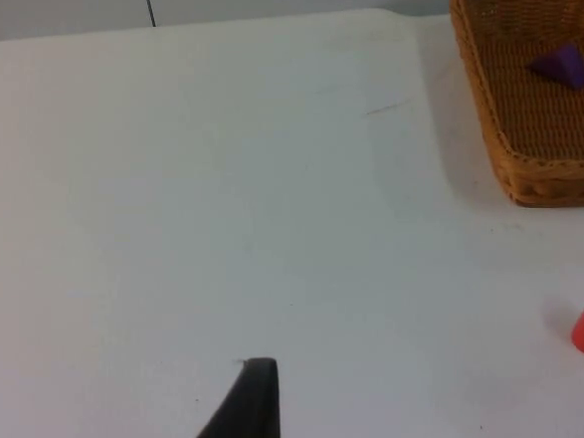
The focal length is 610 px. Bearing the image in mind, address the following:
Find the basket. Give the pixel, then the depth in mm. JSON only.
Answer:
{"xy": [553, 183], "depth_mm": 514}

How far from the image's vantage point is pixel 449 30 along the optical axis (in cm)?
72.8

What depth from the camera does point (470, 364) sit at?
1.430 feet

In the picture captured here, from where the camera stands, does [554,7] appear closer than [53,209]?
No

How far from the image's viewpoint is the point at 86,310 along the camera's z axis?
1.562ft

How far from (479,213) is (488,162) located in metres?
0.067

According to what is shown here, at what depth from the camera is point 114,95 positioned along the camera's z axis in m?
0.660

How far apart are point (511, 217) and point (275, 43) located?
0.350m

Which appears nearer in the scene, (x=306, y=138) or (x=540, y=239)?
(x=540, y=239)

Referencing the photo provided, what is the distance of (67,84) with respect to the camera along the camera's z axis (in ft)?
2.219

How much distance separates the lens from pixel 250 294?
48.1 centimetres

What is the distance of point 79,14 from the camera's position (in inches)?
29.57

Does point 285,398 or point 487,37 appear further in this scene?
point 487,37

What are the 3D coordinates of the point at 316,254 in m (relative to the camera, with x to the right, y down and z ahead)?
(0.021, 0.029, 0.507)

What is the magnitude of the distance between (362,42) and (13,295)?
1.521 feet

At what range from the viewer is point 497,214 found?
0.531 metres

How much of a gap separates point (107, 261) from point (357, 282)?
0.678 ft

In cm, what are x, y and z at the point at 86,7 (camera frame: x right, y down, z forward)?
(-24.8, -25.4, 74.6)
